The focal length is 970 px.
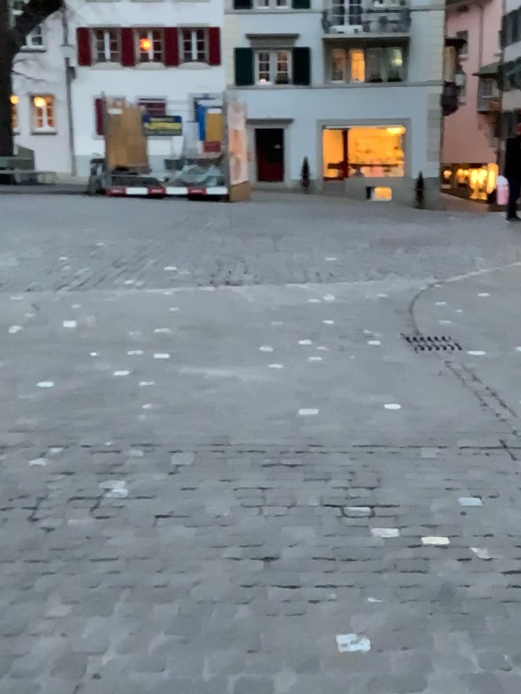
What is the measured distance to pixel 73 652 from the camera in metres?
2.63

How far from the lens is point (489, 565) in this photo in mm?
3202

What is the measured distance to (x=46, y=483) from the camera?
3972 mm

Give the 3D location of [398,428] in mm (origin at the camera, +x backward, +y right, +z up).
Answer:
(-4759, 677, -404)

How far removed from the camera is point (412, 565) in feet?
10.5

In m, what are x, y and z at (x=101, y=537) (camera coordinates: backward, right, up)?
(-3.42, -0.55, -0.66)

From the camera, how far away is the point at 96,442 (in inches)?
177

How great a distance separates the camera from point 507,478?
4057 mm

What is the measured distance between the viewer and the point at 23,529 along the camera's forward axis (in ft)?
11.5

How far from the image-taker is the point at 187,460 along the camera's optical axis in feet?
14.0

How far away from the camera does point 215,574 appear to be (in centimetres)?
313

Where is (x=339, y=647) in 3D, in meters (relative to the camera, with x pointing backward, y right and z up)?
(-2.66, 0.21, -0.82)
